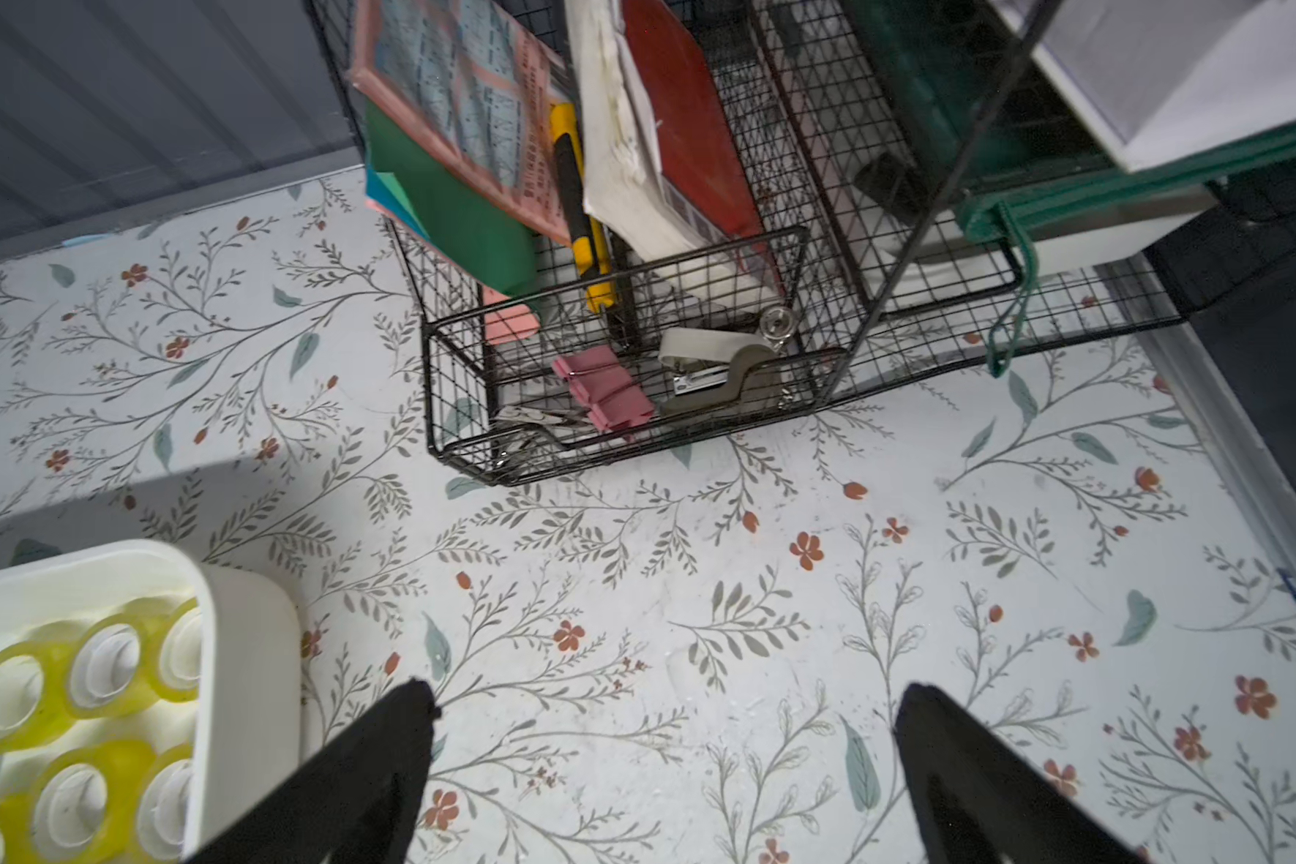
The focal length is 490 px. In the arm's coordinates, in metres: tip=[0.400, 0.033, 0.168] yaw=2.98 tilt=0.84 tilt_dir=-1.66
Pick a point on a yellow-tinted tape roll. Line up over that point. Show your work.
Yellow-tinted tape roll: at (89, 781)
Spot straight below the gripper: (701, 668)
Gap right in the picture ≈ -0.306 m
Gap up in the picture ≈ -0.053 m
Picture right, in the arm's axes = (cos(yaw), sin(yaw)) = (cos(2.98), sin(2.98)) = (-0.987, 0.161)
Picture up, in the arm's axes = (-sin(yaw), cos(yaw)) = (-0.161, -0.987)
Move = gap right × picture right + gap up × picture up = -0.306 × (-0.987, 0.161) + (-0.053) × (-0.161, -0.987) = (0.311, 0.003) m
Target = tip + move = (0.400, 0.033) + (0.311, 0.003) = (0.711, 0.036) m
Distance to move = √(0.311² + 0.003²) = 0.311 m
Lined up already (within 0.02 m)? 0.311 ≥ 0.02, so no
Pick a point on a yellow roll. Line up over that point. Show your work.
Yellow roll: at (173, 650)
Spot straight below the gripper: (701, 668)
Gap right in the picture ≈ -0.264 m
Gap up in the picture ≈ 0.005 m
Picture right, in the arm's axes = (cos(yaw), sin(yaw)) = (cos(2.98), sin(2.98)) = (-0.987, 0.161)
Picture up, in the arm's axes = (-sin(yaw), cos(yaw)) = (-0.161, -0.987)
Move = gap right × picture right + gap up × picture up = -0.264 × (-0.987, 0.161) + 0.005 × (-0.161, -0.987) = (0.260, -0.047) m
Target = tip + move = (0.400, 0.033) + (0.260, -0.047) = (0.660, -0.014) m
Distance to move = √(0.260² + (-0.047)²) = 0.264 m
Lined up already (within 0.02 m)? 0.264 ≥ 0.02, so no
